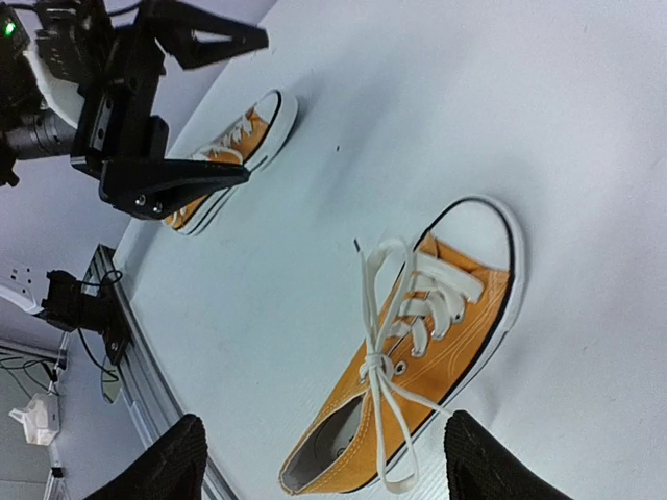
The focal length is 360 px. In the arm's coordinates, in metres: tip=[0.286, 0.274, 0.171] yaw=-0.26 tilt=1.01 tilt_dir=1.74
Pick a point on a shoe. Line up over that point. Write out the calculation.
Shoe: at (452, 304)
Going straight down, the gripper lands at: (466, 405)
Offset right in the picture ≈ 0.008 m (measured in the arm's xy plane; from this camera angle, the point appears left of the landing spot)
Offset up in the picture ≈ 0.064 m
Picture right, in the arm's axes = (cos(yaw), sin(yaw)) = (cos(-0.26), sin(-0.26)) = (0.966, -0.257)
Picture up, in the arm's axes = (-sin(yaw), cos(yaw)) = (0.257, 0.966)
Move = offset right · picture right + offset up · picture up = 0.008 · (0.966, -0.257) + 0.064 · (0.257, 0.966) = (0.024, 0.060) m
New position = tip + move = (0.286, 0.274) + (0.024, 0.060) = (0.310, 0.334) m
Length of the move = √(0.024² + 0.060²) = 0.065 m
Already lined up (within 0.02 m)? 0.065 ≥ 0.02, so no
